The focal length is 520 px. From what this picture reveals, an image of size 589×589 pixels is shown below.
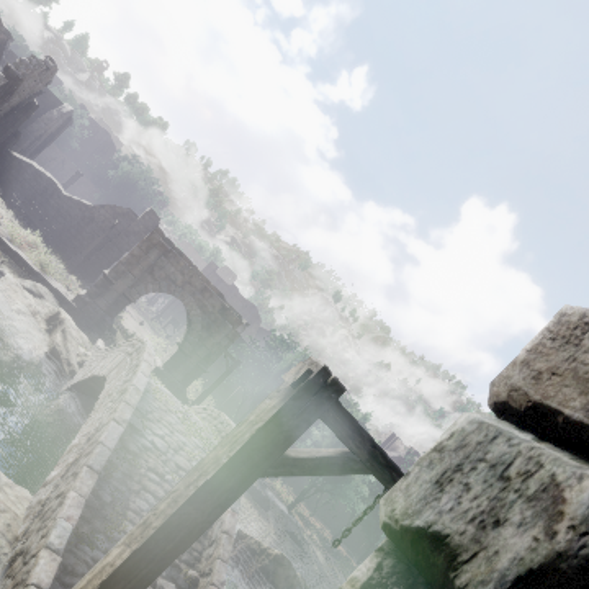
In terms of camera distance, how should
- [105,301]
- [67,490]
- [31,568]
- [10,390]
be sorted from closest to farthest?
[31,568]
[67,490]
[10,390]
[105,301]

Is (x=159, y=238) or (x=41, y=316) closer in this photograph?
(x=41, y=316)

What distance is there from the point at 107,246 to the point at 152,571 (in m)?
37.7

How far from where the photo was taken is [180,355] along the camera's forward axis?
98.4 ft

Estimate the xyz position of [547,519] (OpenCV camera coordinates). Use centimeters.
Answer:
(72, 64, 140)

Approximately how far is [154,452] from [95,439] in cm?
186

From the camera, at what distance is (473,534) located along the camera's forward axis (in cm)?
151

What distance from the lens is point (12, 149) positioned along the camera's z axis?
39.2m

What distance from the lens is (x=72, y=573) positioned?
902cm

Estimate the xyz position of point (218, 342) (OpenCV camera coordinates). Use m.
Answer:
(-4.41, 2.99, 30.50)

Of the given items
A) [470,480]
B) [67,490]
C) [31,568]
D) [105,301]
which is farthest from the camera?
[105,301]

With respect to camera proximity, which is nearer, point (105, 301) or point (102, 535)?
point (102, 535)

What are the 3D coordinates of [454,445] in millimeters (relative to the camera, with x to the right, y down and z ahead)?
(577, 554, 1825)

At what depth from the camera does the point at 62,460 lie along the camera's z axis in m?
11.8

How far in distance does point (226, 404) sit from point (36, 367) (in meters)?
29.2

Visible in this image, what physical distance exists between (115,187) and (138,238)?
29589 mm

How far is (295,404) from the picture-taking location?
3.67 m

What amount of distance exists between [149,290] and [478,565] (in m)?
29.1

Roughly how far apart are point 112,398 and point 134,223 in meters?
27.8

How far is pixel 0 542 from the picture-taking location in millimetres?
9202

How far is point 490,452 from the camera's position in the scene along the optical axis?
1703 millimetres

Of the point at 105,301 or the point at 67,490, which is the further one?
the point at 105,301

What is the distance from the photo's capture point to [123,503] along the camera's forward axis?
1102 centimetres
